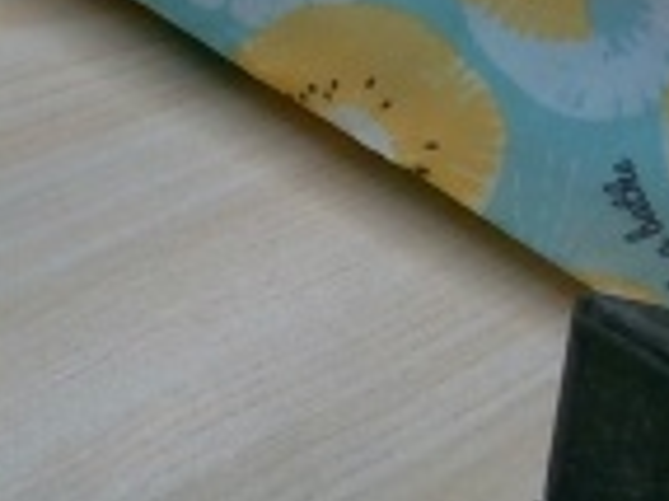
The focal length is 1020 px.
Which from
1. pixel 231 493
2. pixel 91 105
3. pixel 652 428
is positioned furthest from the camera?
pixel 91 105

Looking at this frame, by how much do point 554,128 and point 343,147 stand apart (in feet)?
0.124

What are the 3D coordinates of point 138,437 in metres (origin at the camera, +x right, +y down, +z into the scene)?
(-0.028, 0.027, 0.141)

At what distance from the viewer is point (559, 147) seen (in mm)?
196

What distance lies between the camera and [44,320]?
0.147 metres

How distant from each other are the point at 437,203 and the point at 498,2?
4.2 cm

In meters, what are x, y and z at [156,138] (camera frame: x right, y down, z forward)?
(-0.031, -0.020, 0.175)

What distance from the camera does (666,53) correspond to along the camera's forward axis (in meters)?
0.209

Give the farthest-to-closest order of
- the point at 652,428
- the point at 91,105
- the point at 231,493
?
1. the point at 91,105
2. the point at 231,493
3. the point at 652,428

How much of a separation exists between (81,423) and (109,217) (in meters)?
0.037

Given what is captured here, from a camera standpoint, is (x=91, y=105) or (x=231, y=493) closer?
(x=231, y=493)

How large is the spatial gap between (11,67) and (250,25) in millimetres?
45

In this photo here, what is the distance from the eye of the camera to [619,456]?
0.092 m

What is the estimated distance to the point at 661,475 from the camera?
88 millimetres

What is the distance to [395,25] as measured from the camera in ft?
0.643

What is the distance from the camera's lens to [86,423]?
14.0cm

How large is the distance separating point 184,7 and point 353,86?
0.034 m

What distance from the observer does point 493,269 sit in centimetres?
18.3

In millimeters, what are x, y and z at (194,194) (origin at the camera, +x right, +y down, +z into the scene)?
(-24, -9, 170)

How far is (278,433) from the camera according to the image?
15.0 cm

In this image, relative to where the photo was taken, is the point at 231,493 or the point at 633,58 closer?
the point at 231,493

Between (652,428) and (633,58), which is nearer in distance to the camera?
(652,428)
